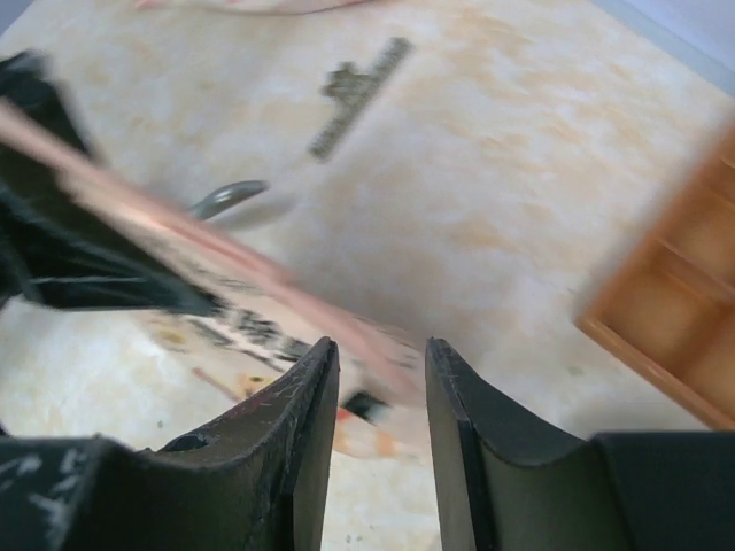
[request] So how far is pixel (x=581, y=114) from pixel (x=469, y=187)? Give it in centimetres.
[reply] 12.6cm.
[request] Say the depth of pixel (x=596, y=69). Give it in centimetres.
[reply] 45.8cm.
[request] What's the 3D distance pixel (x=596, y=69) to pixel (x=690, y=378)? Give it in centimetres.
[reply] 29.4cm.
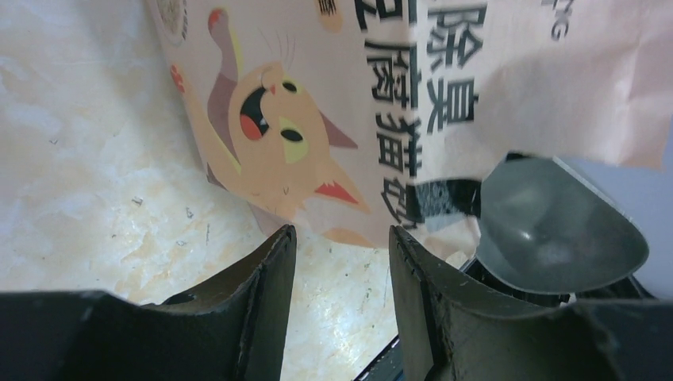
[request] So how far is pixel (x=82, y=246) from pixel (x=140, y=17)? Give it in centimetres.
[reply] 16.3cm.
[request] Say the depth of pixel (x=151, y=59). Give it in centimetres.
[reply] 24.1cm.
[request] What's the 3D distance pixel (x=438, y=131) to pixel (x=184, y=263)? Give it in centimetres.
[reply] 23.6cm.
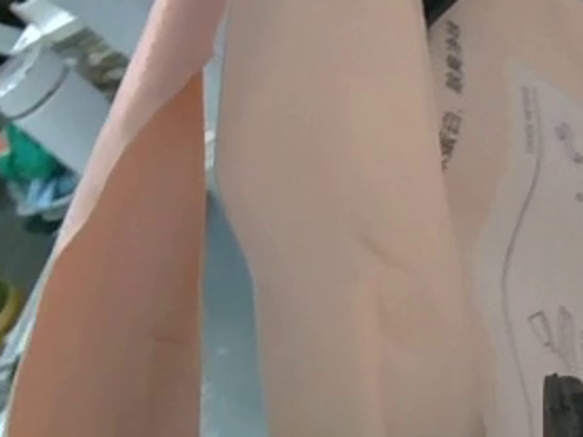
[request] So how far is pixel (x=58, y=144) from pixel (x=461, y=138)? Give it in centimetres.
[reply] 72.9cm.
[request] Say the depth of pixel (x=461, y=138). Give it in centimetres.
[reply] 20.3cm.
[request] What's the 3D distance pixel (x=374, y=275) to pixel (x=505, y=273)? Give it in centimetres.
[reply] 7.6cm.
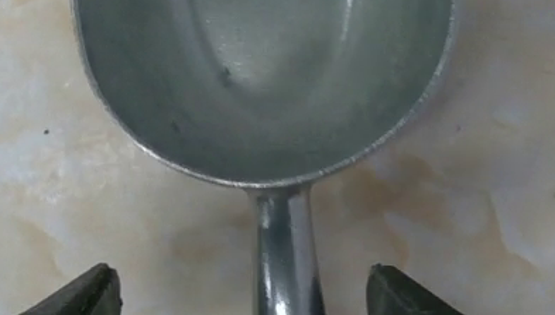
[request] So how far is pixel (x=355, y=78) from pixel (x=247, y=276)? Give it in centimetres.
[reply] 6.2cm.
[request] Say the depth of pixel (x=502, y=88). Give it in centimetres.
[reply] 16.6cm.
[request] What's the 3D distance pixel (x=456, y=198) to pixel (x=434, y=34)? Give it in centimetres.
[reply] 5.3cm.
